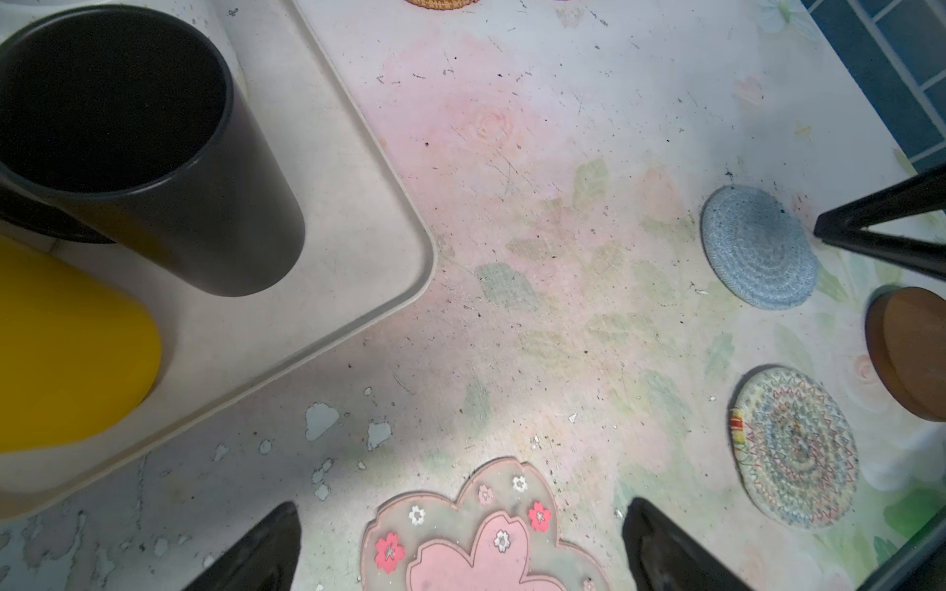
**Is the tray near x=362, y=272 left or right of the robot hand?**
left

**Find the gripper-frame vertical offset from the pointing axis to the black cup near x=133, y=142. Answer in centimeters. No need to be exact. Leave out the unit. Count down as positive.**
-9

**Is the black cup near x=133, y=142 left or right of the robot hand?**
left

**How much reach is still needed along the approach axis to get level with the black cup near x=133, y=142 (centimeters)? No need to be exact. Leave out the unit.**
13

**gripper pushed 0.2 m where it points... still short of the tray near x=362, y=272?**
no

